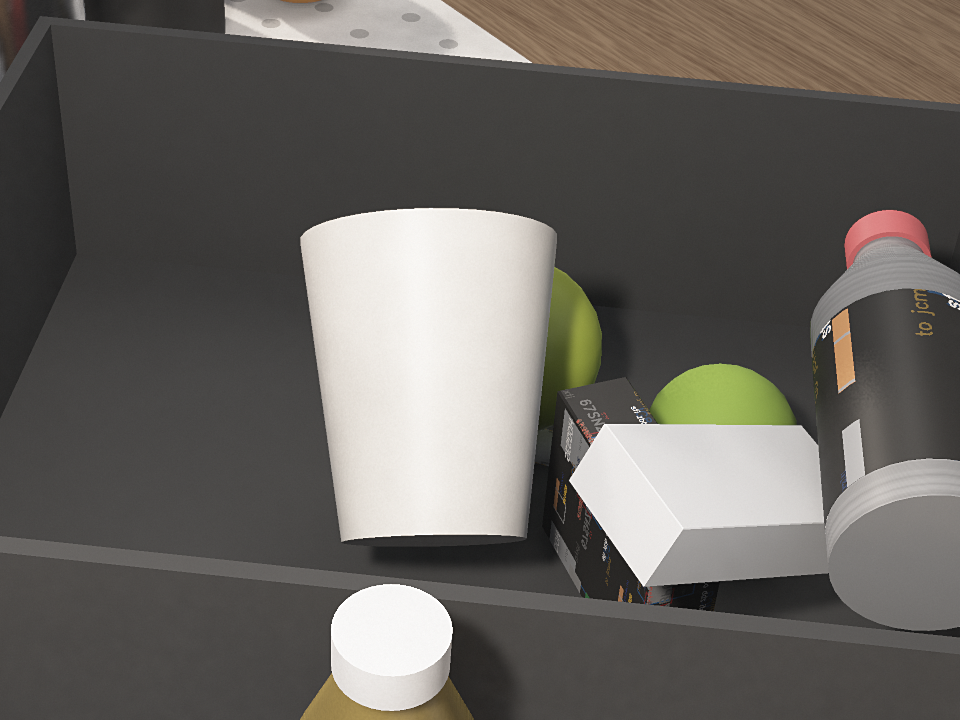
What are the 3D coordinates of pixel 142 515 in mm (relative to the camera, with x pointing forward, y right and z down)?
(656, -129, 60)

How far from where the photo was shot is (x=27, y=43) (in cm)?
69.5

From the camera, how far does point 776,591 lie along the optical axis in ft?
2.115

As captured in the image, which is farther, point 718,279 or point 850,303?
point 718,279

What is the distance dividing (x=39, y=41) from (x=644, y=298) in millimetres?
282

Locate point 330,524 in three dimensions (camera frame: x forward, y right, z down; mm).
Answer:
(658, -57, 63)

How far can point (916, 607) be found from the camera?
20.64 inches

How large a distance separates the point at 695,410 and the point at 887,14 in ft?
8.273

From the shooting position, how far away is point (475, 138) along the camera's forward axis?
2.376 ft

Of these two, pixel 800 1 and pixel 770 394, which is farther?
pixel 800 1

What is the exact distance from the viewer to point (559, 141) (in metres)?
0.721

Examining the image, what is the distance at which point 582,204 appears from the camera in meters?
0.740

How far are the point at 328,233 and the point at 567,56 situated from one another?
2.300 metres

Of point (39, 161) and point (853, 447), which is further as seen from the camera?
point (39, 161)

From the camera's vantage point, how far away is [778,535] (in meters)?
0.539

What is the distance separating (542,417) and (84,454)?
0.183 meters

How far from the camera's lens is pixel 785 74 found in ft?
9.242

